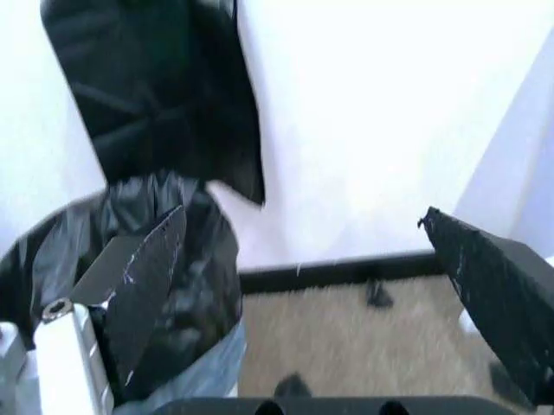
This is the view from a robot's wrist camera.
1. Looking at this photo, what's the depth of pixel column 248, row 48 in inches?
18.5
